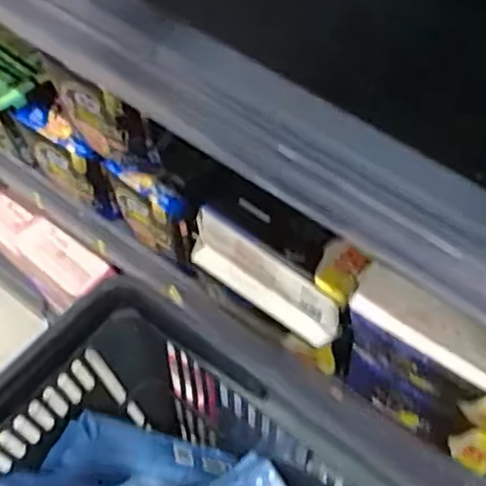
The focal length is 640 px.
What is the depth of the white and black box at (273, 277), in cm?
60.5
